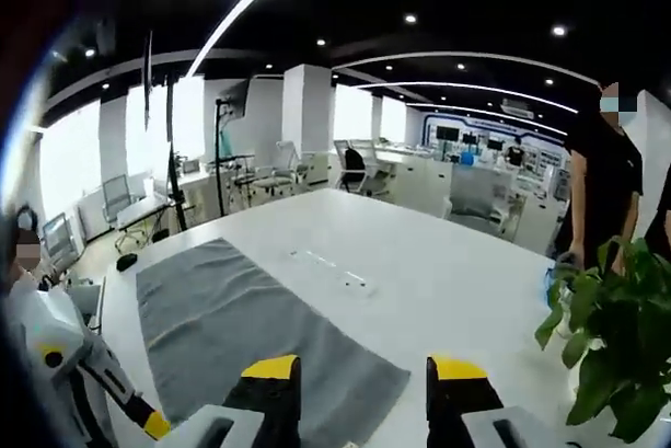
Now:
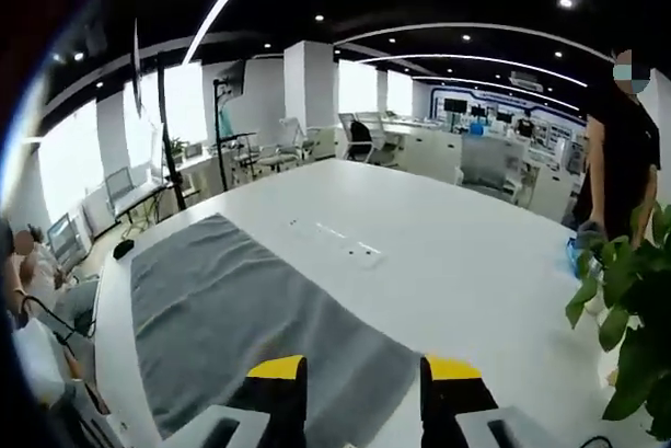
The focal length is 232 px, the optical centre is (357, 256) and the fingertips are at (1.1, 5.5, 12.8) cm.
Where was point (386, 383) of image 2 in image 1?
[378, 397]
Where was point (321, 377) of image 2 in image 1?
[319, 393]
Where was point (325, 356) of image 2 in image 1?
[324, 376]
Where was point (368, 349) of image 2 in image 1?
[362, 369]
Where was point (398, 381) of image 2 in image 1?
[388, 395]
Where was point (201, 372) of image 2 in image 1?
[215, 386]
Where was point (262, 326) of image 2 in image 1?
[268, 349]
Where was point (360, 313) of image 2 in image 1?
[356, 339]
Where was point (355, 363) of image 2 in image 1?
[350, 381]
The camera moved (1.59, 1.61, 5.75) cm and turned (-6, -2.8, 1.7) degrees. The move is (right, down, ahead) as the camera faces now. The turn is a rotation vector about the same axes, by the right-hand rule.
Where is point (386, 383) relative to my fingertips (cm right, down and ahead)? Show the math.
In image 1: (378, 397)
Lens distortion: too large to triangulate
Depth ≈ 23.8 cm
Right of the camera ≈ 3.4 cm
Down from the camera ≈ 14.8 cm
From the fingertips = (right, down, depth) - fingertips = (3.4, 14.8, 23.8) - (1.1, 5.5, 12.8) = (2.3, 9.3, 11.0) cm
Would the fingertips close on that exact spot? no
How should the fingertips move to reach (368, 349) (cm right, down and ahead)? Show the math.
In image 1: (362, 369)
Lens distortion: small
With the camera's turn undone = (362, 369) rotated by (6, 2.8, -1.7) degrees = (376, 340)
Disparity in y = 340 - 349 = -9 px, too small to triangulate
Depth ≈ 27.6 cm
Right of the camera ≈ 1.3 cm
Down from the camera ≈ 11.9 cm
From the fingertips = (right, down, depth) - fingertips = (1.3, 11.9, 27.6) - (1.1, 5.5, 12.8) = (0.2, 6.4, 14.8) cm
Would the fingertips close on that exact spot? no
